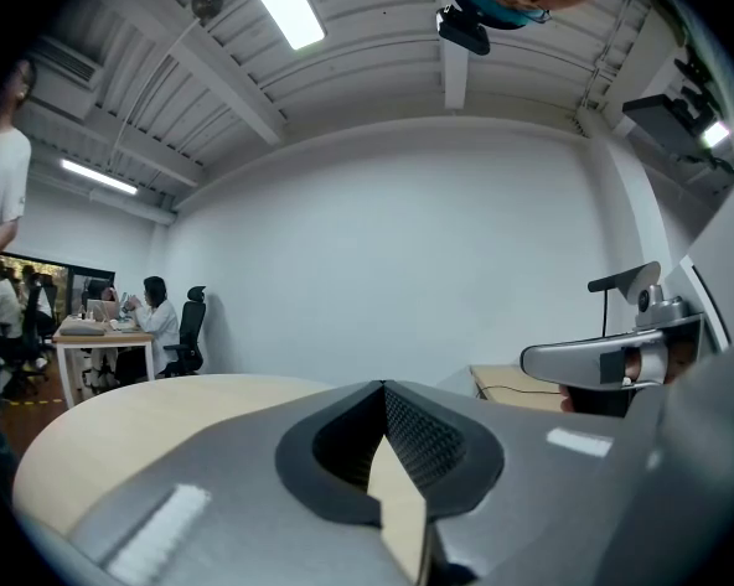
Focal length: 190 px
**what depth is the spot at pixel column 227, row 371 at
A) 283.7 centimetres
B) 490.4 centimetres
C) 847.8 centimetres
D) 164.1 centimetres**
D) 164.1 centimetres

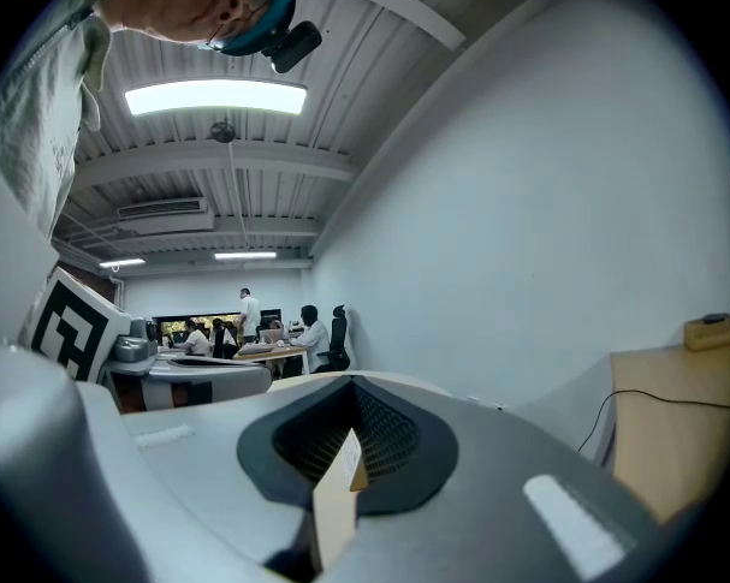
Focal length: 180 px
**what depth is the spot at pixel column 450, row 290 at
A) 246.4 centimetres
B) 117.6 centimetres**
B) 117.6 centimetres

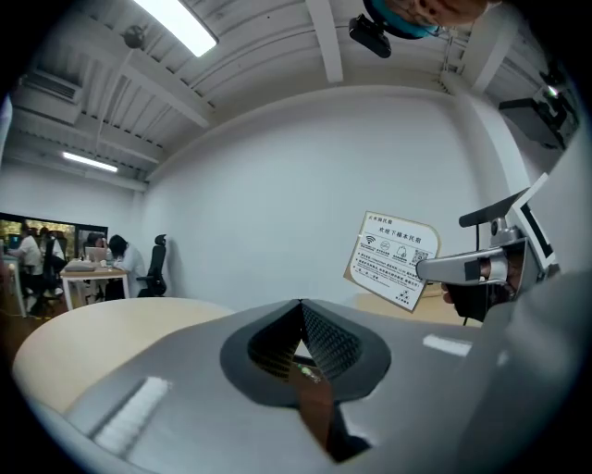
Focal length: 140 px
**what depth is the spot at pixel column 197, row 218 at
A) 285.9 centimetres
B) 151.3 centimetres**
B) 151.3 centimetres

